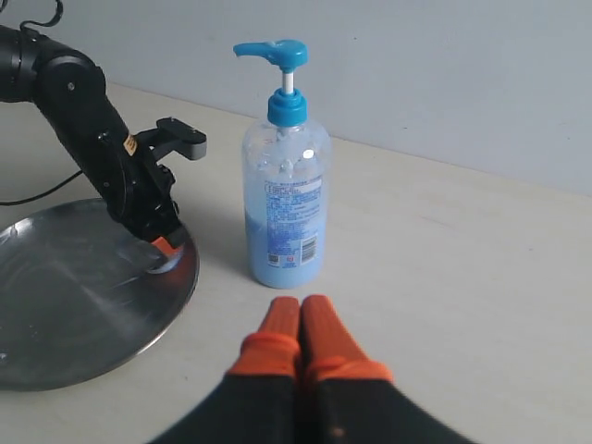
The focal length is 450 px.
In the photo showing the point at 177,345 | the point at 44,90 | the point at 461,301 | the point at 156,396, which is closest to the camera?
the point at 44,90

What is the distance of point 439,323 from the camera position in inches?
18.85

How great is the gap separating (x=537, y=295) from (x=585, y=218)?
0.567 ft

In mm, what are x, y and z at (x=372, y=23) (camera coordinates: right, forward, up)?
(105, 617, 244)

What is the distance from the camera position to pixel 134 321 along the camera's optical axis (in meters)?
0.473

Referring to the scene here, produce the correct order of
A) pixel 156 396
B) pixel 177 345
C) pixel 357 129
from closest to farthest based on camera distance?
pixel 156 396 < pixel 177 345 < pixel 357 129

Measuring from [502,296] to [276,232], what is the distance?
0.266m

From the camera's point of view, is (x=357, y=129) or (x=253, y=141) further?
(x=357, y=129)

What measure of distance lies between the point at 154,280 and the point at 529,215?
1.590ft

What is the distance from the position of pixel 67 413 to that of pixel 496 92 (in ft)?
1.990

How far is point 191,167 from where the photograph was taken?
678mm

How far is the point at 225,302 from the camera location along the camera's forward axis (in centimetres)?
49.4

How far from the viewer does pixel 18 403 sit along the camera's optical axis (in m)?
0.407

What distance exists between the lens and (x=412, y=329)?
47.2 centimetres

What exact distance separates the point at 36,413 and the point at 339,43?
0.562m

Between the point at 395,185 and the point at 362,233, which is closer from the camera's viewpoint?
the point at 362,233

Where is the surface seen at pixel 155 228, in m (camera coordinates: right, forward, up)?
(-0.141, 0.463, -0.024)

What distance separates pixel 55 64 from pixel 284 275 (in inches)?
11.26

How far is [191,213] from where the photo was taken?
0.602 m

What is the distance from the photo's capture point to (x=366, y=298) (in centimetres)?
50.2

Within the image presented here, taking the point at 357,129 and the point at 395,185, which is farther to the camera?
the point at 357,129

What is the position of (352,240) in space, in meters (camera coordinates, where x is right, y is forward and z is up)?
(0.073, 0.568, -0.045)

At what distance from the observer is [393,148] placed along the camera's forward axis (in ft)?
2.363
